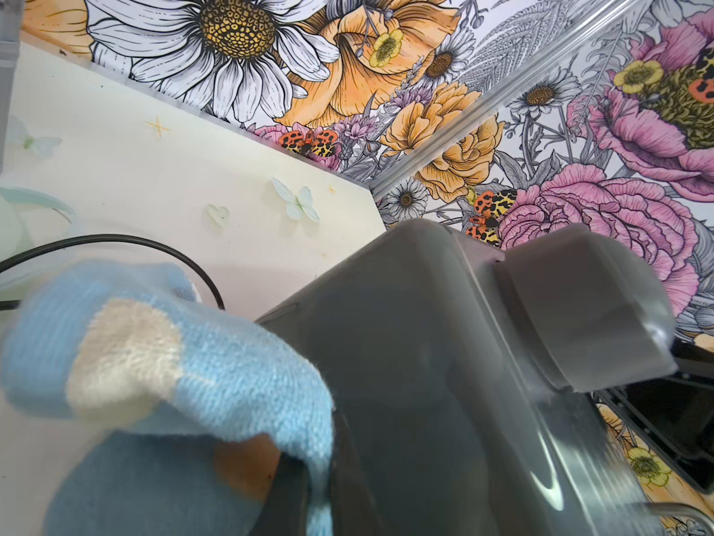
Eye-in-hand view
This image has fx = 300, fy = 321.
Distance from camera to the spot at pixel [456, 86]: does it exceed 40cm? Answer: Yes.
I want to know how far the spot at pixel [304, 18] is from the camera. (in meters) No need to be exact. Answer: Approximately 0.43m.
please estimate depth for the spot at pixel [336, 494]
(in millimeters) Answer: Approximately 65mm.
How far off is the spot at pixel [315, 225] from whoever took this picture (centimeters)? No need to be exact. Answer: Approximately 58cm.
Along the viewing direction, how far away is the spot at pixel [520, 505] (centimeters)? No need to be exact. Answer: Approximately 12cm.
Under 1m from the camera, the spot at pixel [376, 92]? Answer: Yes.
